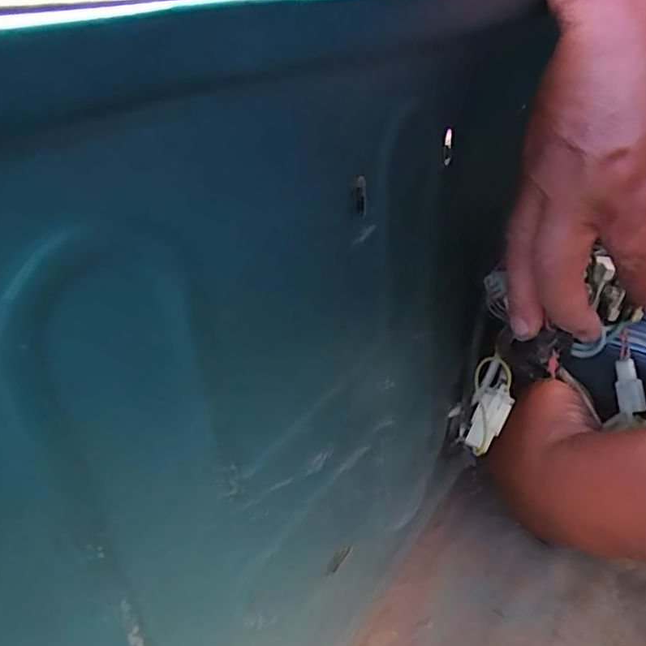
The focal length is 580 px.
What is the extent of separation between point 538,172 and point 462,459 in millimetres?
193

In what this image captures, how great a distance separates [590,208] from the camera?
24.1 cm

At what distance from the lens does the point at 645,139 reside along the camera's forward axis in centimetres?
22.2

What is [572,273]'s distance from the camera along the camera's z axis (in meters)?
0.252

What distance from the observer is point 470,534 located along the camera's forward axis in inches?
16.45

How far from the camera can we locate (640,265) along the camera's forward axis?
247mm

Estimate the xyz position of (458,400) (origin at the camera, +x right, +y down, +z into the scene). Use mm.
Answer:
(93, 51, 383)

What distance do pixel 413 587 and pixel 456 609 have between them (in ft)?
0.100

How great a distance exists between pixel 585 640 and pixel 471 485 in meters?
0.128

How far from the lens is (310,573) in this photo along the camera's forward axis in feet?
0.933

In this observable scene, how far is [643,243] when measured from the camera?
9.44 inches

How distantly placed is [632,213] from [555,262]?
1.54 inches

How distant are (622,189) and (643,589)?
281mm

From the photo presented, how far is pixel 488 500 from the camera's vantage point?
43.7 cm

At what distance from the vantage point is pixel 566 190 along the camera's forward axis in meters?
0.246

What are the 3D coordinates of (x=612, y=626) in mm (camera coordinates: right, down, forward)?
(183, 190, 353)

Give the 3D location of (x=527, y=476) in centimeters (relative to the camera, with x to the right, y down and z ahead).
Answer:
(11.1, 8.1, 30.2)
